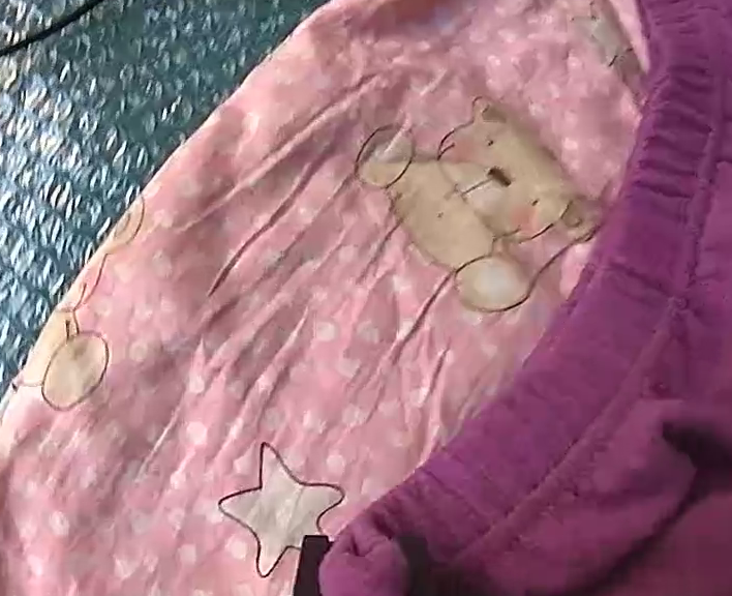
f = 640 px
How far off is the point at (420, 316) from whoever took this picture?
(A) 4.4 cm (B) 2.3 cm (C) 16.2 cm (D) 8.4 cm
Answer: C
depth of the point at (291, 206)
(A) 16.2 cm (B) 31.9 cm
Answer: A
How far is the point at (537, 118) from me, looking through this camera?
(A) 5.7 cm (B) 33.1 cm (C) 10.3 cm (D) 18.5 cm
Answer: D
Please compare the point at (17, 451) and the point at (628, 248) and say which is nearer to the camera.
(A) the point at (628, 248) (B) the point at (17, 451)
Answer: B
quick q: the point at (382, 473) under 7 cm from the cam?
(A) No (B) Yes
Answer: A
What's the z-distance of the point at (498, 73) from the camera?
(A) 12.0 cm (B) 18.6 cm
Answer: B
